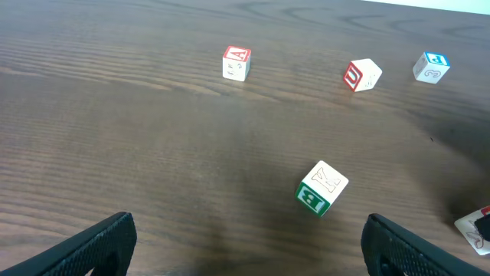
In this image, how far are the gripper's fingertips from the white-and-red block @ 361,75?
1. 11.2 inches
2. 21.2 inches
1

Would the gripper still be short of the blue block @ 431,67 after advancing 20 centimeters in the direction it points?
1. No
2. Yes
2

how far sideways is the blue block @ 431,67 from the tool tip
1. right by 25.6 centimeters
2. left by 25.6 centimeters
1

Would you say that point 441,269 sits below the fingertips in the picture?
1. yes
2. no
1

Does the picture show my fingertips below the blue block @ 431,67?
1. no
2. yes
2

